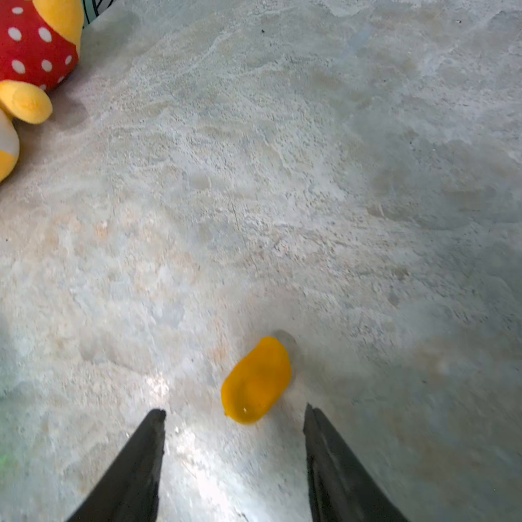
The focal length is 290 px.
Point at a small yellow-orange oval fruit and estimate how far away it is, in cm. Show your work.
Position in the image: (253, 386)
Edges: (227, 415), (285, 349)
Size in the image = sqrt((285 - 227)^2 + (415 - 349)^2) = 88 px
Actual size ≈ 3.9 cm
Distance from the camera = focal length * actual size / size in the image = 290 * 3.9 / 88 = 12.9 cm
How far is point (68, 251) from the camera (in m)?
0.211
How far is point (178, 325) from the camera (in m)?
0.173
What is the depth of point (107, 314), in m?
0.187
